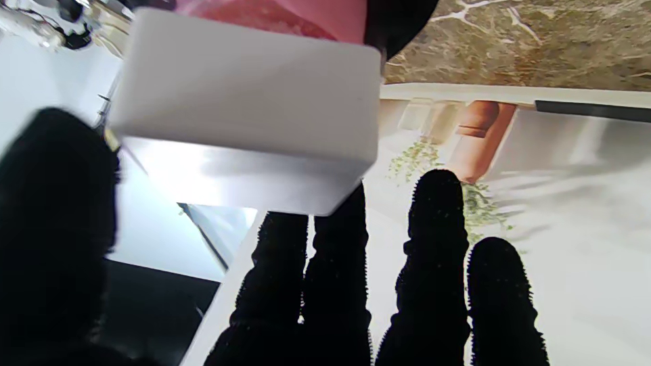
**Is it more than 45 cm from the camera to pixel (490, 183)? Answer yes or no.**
yes

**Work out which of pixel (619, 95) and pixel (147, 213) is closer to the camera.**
pixel (619, 95)

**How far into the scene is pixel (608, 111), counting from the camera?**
53.0 cm

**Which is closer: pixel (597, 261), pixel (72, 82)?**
pixel (597, 261)

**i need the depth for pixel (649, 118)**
50.1 cm

